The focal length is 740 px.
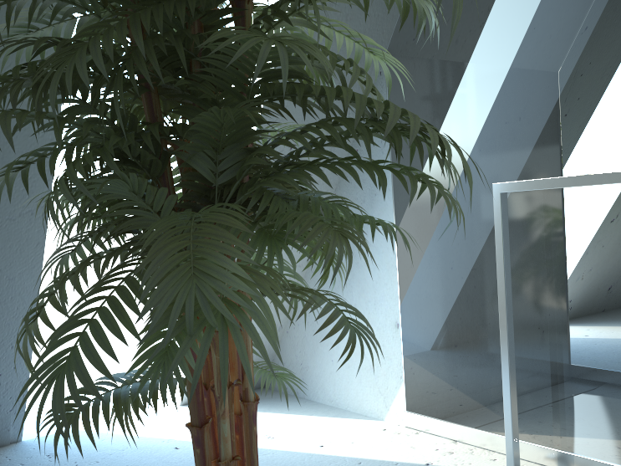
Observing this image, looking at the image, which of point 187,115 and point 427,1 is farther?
point 427,1

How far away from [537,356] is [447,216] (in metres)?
0.56

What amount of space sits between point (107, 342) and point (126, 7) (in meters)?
0.51

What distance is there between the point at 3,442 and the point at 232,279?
239 cm

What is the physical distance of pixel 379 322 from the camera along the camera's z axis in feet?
9.19

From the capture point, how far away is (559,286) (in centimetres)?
211

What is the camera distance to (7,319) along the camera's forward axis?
2534 millimetres

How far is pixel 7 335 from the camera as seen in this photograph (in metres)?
2.58

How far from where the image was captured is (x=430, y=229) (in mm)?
2543

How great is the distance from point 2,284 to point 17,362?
37cm

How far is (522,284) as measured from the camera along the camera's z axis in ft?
7.30

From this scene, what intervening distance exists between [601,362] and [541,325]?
219 mm

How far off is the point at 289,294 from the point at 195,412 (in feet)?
0.88

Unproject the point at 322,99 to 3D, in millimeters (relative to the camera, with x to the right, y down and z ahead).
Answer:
(20, -217, 1220)

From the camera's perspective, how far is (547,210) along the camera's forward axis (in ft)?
7.00

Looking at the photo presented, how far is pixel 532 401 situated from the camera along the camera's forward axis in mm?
2217

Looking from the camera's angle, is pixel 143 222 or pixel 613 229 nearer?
pixel 143 222

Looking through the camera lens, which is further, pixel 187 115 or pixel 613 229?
pixel 613 229

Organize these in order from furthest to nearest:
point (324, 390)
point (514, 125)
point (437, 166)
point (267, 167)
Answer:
point (324, 390)
point (437, 166)
point (514, 125)
point (267, 167)

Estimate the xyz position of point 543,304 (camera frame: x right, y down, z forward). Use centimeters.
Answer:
(69, 21, 216)

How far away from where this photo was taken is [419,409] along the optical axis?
265cm

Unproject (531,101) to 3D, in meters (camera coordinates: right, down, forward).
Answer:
(0.65, -0.38, 2.16)

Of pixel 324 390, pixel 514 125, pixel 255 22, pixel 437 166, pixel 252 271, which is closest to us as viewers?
pixel 252 271
